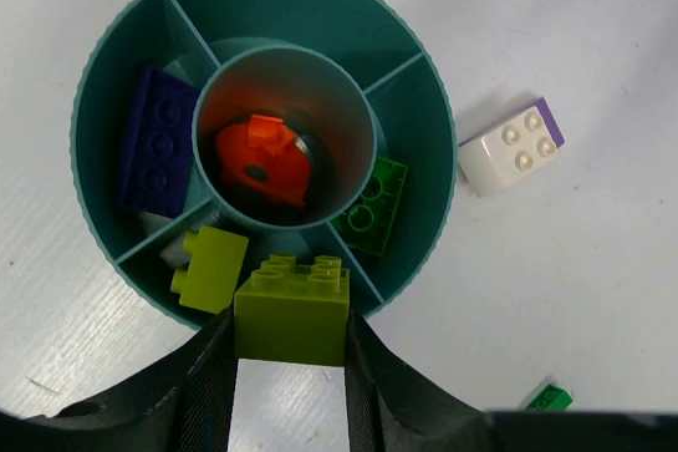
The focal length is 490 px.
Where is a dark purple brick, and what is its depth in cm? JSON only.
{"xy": [157, 138], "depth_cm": 22.1}
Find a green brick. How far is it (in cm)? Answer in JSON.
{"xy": [371, 207], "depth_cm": 24.2}
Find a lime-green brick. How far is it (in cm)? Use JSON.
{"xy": [294, 313], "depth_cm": 13.1}
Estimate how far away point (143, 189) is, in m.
0.216
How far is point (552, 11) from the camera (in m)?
0.310
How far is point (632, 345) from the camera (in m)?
0.331
